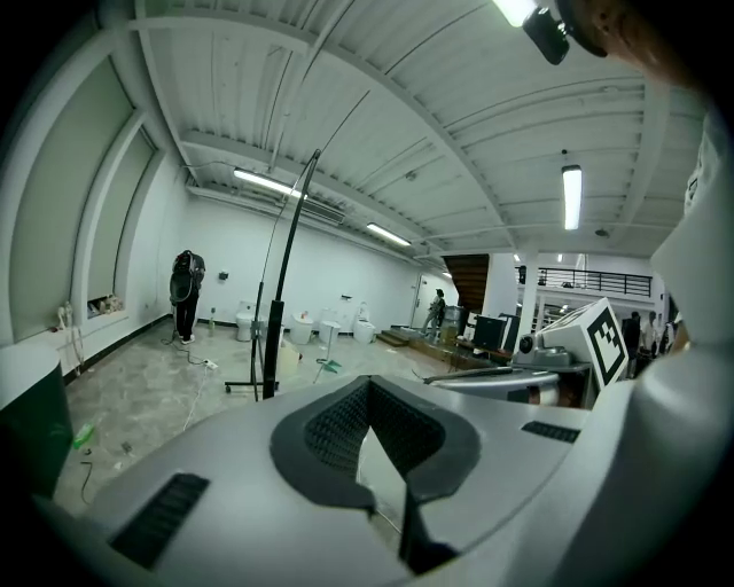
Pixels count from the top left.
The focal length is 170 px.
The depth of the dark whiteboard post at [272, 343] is 0.5 m.
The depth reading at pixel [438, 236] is 3.6 m.
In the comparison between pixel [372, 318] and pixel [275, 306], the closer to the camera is pixel [275, 306].
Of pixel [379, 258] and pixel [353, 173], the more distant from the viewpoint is pixel [379, 258].
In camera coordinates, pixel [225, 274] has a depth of 3.0 m.
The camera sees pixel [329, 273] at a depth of 4.3 m.
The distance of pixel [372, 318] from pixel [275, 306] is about 4.7 m.
